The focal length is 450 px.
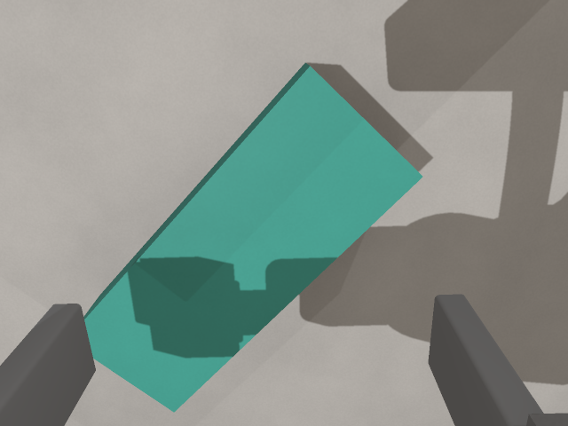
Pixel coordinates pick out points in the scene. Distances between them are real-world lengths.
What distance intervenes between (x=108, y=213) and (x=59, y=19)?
67mm

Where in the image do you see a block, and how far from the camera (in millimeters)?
(247, 240), 141 millimeters

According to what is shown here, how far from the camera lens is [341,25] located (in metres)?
0.147

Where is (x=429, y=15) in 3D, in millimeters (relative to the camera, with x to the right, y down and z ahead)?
(47, -64, 146)

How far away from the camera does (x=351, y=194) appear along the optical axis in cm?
13.6

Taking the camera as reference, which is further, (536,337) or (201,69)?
(536,337)

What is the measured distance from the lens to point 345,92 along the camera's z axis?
0.508ft

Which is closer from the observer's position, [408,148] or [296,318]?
[408,148]

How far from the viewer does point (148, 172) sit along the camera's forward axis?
6.48 inches

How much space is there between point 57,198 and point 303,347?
0.114 m

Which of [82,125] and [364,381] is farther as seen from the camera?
[364,381]

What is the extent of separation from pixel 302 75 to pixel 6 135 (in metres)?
0.110

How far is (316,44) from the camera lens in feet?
0.491

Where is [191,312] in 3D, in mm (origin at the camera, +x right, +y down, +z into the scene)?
(-31, 33, 150)

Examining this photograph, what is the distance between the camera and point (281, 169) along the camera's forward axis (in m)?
0.133

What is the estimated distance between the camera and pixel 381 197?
0.136 meters

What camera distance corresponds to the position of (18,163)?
163mm
